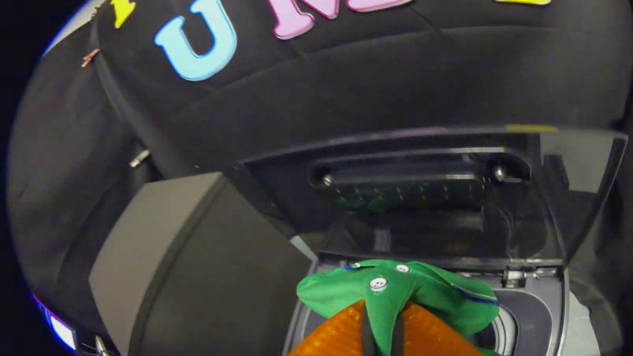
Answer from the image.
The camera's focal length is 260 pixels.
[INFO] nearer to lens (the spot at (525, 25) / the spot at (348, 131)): spot at (525, 25)
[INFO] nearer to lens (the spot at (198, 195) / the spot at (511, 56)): spot at (198, 195)
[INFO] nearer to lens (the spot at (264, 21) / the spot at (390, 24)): spot at (390, 24)
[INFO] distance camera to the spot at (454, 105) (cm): 54
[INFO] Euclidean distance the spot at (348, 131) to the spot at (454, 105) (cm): 30
